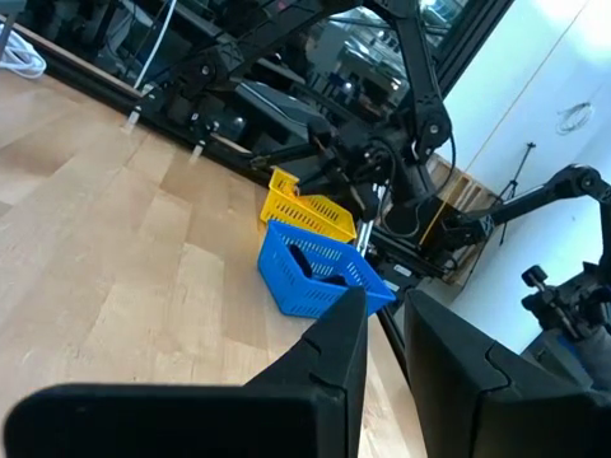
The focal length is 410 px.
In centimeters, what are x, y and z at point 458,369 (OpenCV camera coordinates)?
(2.5, 2.3, 6.4)

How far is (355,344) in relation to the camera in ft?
0.238

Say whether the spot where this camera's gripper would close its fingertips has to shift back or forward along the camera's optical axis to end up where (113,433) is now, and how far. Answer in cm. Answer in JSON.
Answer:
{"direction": "back", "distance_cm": 7.0}

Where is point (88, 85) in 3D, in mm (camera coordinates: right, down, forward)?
(-327, -217, 658)

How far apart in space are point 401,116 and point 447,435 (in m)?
0.598

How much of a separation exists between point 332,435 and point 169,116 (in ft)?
2.398

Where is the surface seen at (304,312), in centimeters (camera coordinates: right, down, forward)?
(0.0, 9.2, 45.5)

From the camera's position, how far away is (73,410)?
0.124ft

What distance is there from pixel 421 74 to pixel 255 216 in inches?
12.90

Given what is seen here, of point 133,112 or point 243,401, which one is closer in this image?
point 243,401

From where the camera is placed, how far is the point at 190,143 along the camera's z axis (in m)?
0.724

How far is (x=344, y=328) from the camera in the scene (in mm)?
79

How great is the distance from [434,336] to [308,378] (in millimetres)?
29

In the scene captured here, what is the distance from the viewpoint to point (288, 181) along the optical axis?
0.709 meters

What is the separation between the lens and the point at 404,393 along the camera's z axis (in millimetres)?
433

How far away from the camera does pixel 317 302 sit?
1.477 feet

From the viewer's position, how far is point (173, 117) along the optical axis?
708 mm

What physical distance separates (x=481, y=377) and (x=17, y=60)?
698 millimetres

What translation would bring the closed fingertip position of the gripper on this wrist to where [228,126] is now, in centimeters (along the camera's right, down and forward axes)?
(-16.6, -21.7, 70.2)

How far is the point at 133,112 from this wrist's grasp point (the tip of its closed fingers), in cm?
66.1

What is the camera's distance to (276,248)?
468 millimetres

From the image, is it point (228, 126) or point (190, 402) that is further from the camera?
point (228, 126)

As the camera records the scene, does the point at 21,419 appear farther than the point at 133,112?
No
